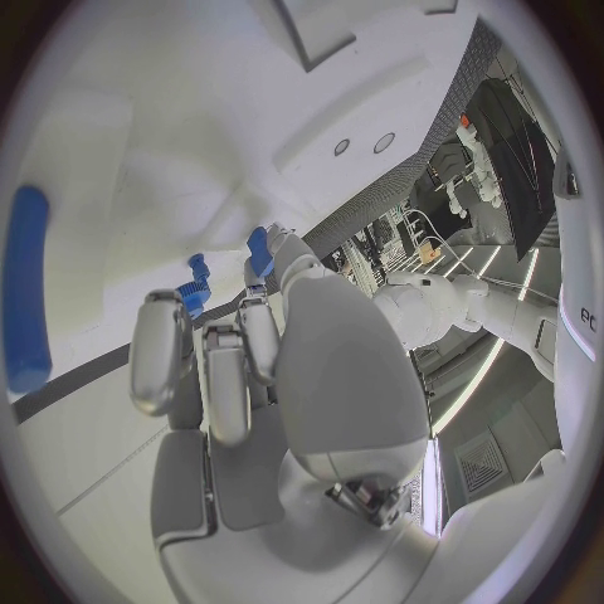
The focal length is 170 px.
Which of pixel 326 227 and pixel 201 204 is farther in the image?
pixel 326 227

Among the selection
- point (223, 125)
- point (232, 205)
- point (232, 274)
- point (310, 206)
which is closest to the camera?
point (223, 125)

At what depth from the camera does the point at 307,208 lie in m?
0.170

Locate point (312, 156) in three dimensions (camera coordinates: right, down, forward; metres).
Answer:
(0.011, -0.079, 0.099)

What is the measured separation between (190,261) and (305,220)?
0.433ft

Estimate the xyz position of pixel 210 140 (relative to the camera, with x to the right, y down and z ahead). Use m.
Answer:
(-0.036, -0.054, 0.053)

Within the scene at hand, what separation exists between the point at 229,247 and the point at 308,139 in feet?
0.338

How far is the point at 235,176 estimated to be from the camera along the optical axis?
82 mm

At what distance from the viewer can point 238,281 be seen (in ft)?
0.872

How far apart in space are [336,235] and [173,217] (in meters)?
0.417

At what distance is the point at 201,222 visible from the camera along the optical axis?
9.6cm

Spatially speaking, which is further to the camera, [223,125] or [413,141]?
[413,141]

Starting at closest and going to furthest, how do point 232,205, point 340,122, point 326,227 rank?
1. point 340,122
2. point 232,205
3. point 326,227

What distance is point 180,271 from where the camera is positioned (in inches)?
4.99

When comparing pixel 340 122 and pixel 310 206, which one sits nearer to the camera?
pixel 340 122

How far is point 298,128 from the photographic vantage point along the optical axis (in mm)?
73

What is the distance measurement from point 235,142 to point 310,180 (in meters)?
0.075

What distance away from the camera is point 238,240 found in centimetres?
15.0

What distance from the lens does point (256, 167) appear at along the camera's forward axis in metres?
0.085

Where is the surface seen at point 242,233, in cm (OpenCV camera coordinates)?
(-4.8, -4.8, 14.0)

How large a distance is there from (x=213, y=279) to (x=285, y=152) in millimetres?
152

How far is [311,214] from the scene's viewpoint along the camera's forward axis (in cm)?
19.1

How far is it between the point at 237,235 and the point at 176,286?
0.071m
